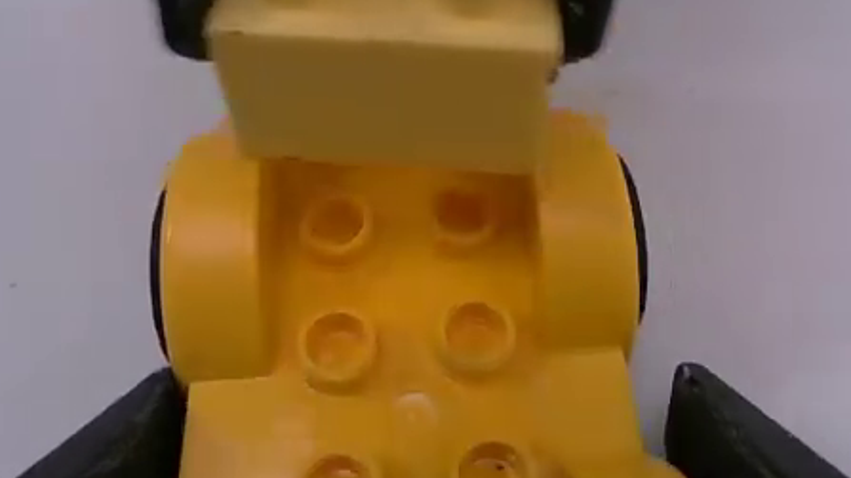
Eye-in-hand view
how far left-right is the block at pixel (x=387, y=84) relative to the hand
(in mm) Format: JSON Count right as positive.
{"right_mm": -5}
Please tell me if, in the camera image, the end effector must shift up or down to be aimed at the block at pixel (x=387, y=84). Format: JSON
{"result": "up"}
